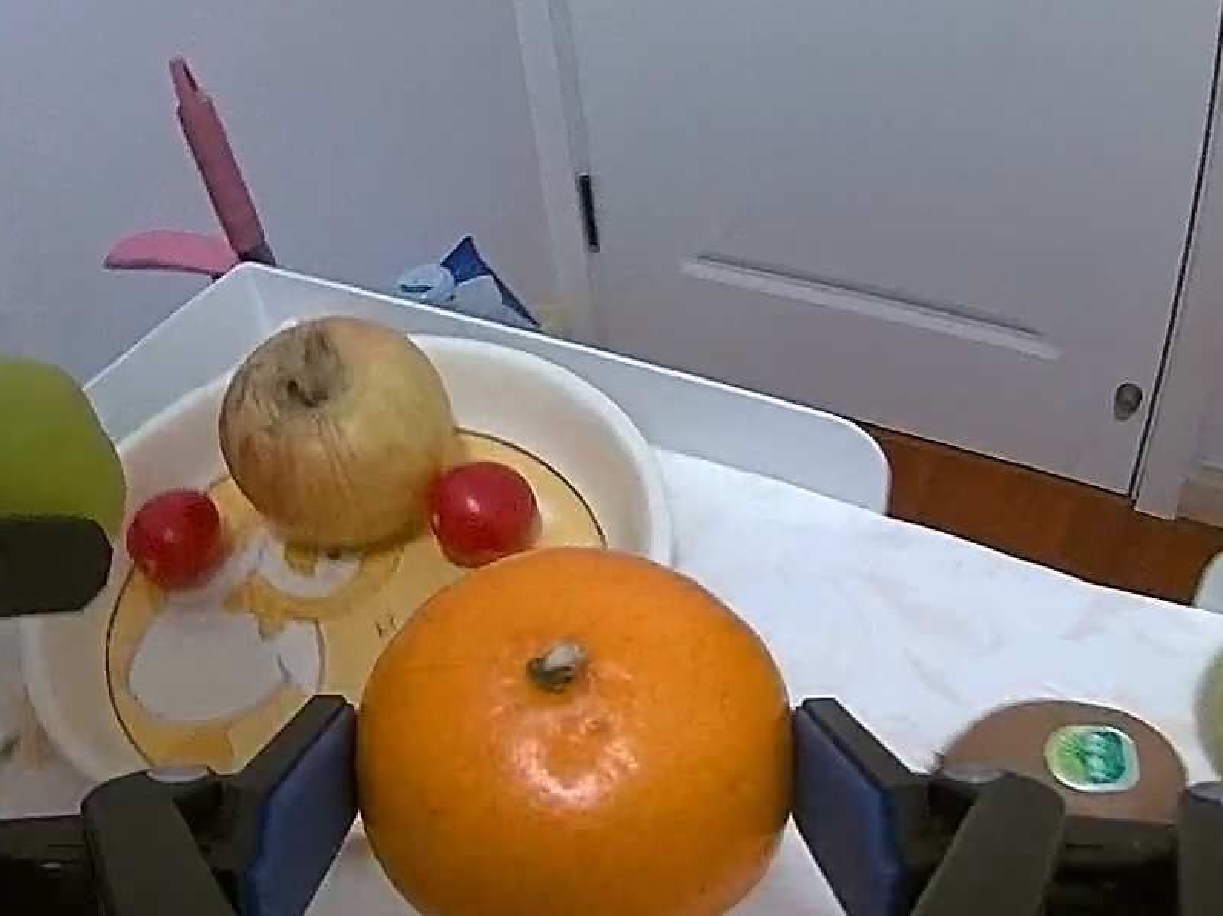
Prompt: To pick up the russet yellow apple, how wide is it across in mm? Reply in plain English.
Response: I'd estimate 70 millimetres.

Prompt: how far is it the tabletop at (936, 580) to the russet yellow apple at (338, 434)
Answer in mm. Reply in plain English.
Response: I'd say 185 millimetres.

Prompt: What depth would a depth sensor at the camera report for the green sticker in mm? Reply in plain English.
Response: Its depth is about 247 millimetres.

